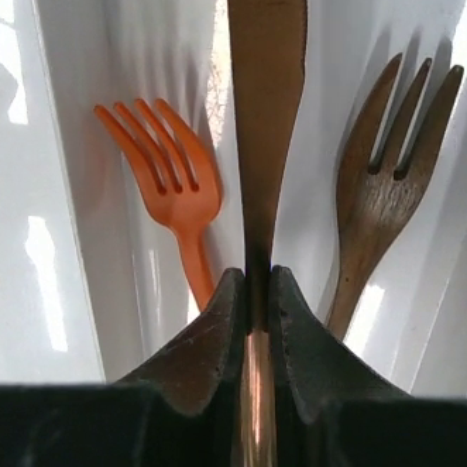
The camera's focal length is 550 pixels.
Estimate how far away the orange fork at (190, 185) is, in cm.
14.6
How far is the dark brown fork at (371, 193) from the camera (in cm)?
15.4
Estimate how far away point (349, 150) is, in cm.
14.4
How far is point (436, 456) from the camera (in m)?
0.031
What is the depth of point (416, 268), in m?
0.169
